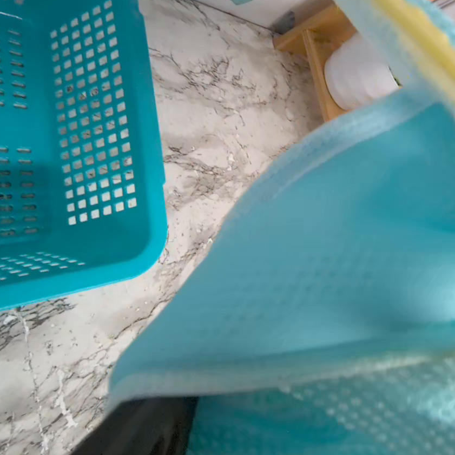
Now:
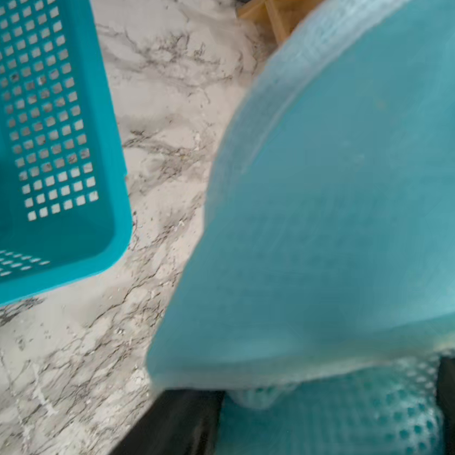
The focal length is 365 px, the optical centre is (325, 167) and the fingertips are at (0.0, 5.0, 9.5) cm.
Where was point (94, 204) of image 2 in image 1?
[132, 211]
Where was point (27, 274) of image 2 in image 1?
[62, 273]
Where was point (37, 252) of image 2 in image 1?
[73, 254]
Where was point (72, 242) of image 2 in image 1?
[108, 246]
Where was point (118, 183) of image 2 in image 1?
[157, 193]
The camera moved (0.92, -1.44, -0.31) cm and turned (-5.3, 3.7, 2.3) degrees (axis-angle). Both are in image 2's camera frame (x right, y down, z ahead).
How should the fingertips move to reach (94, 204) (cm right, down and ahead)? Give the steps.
In image 1: (132, 211)
Lens distortion: small
With the camera's turn undone = (132, 211) rotated by (5.3, -3.7, -2.3) degrees = (104, 186)
Shift in y = 186 − 204 = -18 px
Pixels from centre = 186 − 167 = 19 px
Depth = (focal length × move down − pixels from centre × move ahead) / shift = (365 × (-1.44) − 19 × (-0.31)) / (-18) = (-525.6 − (-5.89)) / (-18) = -519.71 / (-18) = 28.9 cm
Right of the camera ≈ -18.4 cm
Down from the camera ≈ 2.7 cm
From the fingertips = (right, down, depth) − fingertips = (-18.4, 2.7, 28.9) − (0.0, 5.0, 9.5) = (-18.4, -2.3, 19.4) cm
Is that point where the fingertips would close? no
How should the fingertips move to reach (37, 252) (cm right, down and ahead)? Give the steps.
In image 1: (73, 254)
Lens distortion: small
With the camera's turn undone = (73, 254) rotated by (5.3, -3.7, -2.3) degrees = (45, 233)
Shift in y = 233 − 252 = -19 px
Pixels from centre = 233 − 167 = 66 px
Depth = (focal length × move down − pixels from centre × move ahead) / shift = (365 × (-1.44) − 66 × (-0.31)) / (-19) = (-525.6 − (-20.46)) / (-19) = -505.14 / (-19) = 26.6 cm
Right of the camera ≈ -21.1 cm
Down from the camera ≈ 5.8 cm
From the fingertips = (right, down, depth) − fingertips = (-21.1, 5.8, 26.6) − (0.0, 5.0, 9.5) = (-21.1, 0.8, 17.1) cm
Is that point where the fingertips would close? no
